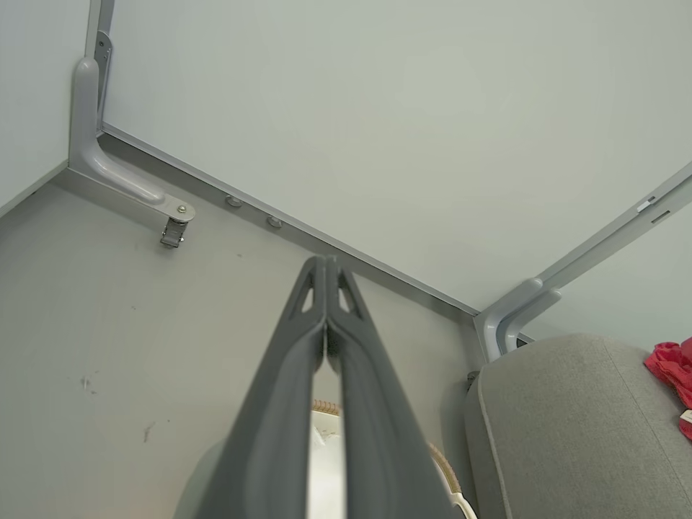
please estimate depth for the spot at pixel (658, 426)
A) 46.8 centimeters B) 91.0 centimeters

A

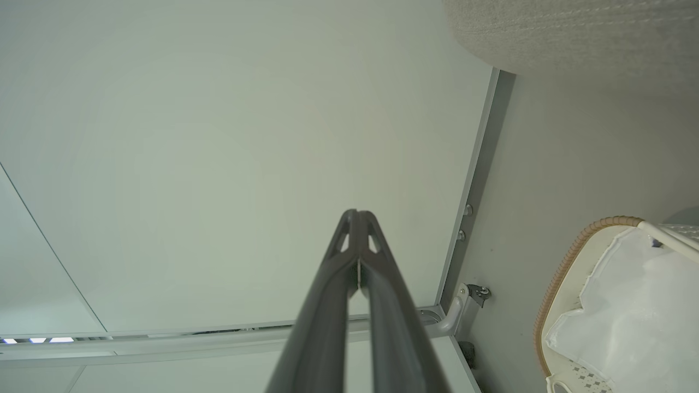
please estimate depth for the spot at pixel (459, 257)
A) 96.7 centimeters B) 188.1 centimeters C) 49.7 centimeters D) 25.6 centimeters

A

